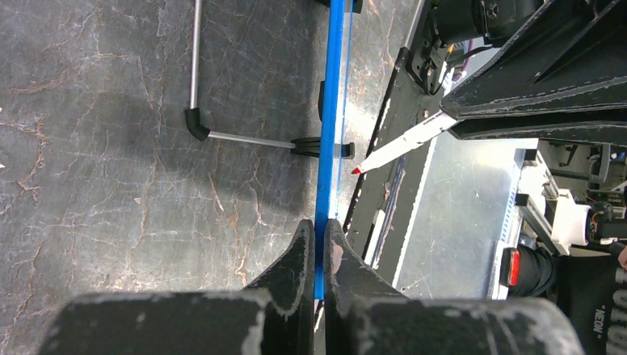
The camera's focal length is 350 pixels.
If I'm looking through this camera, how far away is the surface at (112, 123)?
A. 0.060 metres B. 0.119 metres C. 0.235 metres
C. 0.235 metres
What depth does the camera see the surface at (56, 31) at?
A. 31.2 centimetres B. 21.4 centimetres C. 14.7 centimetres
B. 21.4 centimetres
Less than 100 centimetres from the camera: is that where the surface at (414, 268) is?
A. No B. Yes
B. Yes
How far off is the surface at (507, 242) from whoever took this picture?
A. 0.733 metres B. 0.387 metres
A. 0.733 metres
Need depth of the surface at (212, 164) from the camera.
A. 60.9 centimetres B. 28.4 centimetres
B. 28.4 centimetres
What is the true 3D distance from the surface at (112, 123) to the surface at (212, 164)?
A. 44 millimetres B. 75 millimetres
B. 75 millimetres
